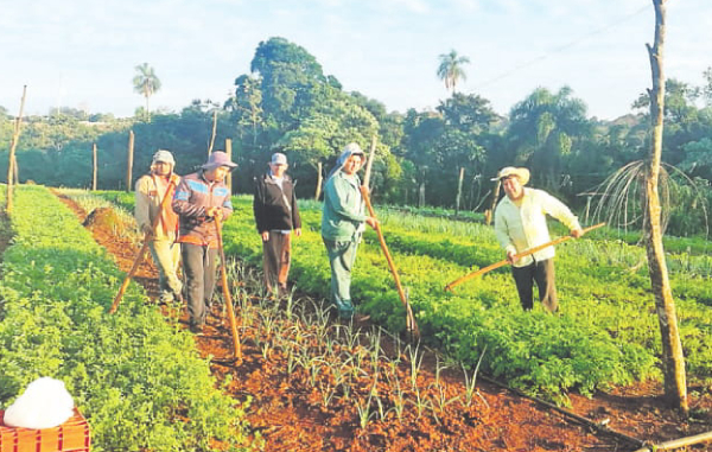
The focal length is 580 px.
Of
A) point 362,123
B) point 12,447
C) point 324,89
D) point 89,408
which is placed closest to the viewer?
point 12,447

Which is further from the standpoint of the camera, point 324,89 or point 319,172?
point 324,89

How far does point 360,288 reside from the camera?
23.5 feet

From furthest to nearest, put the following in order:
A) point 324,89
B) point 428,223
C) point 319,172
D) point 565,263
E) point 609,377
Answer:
point 324,89
point 319,172
point 428,223
point 565,263
point 609,377

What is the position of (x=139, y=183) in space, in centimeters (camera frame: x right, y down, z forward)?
(-259, -51, 691)

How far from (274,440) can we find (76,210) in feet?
66.5

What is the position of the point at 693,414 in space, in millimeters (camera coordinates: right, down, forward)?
(2542, 1421, 4352)

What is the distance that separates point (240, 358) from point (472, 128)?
1347 inches

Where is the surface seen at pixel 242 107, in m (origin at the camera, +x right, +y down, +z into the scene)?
(-8.61, -9.01, 43.91)

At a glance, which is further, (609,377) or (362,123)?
(362,123)

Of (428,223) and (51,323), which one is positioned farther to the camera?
(428,223)

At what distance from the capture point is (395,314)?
20.1 ft

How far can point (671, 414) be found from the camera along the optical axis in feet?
14.3

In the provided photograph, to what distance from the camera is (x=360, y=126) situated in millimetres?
33844

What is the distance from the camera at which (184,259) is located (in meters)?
5.80

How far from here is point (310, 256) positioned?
8.80 meters

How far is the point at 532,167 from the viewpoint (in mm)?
29594

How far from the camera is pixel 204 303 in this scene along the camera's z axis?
6.12 m

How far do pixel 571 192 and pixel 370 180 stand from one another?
9991 mm

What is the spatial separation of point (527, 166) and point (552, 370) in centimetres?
2698

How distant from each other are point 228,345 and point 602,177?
22.8 meters

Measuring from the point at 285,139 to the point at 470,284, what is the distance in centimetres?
2600

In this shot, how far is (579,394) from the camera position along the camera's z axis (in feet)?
15.6
